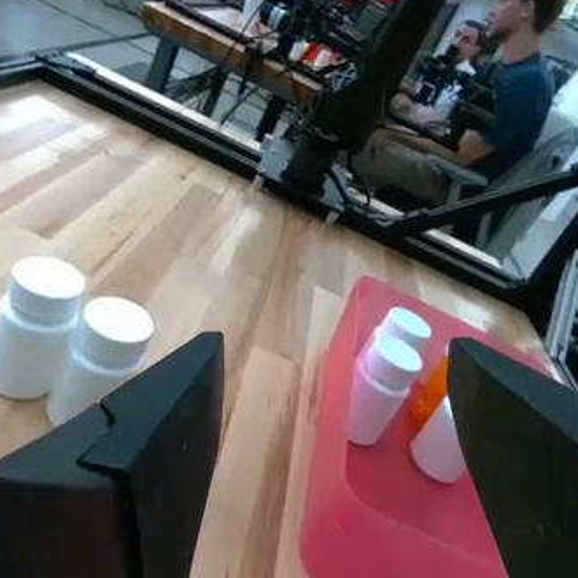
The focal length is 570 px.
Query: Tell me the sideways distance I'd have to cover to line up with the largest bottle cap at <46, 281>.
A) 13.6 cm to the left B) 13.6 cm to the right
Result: A
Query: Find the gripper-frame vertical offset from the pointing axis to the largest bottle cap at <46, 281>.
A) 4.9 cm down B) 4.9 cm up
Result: A
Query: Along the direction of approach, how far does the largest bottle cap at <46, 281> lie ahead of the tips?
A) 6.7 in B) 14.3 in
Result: A
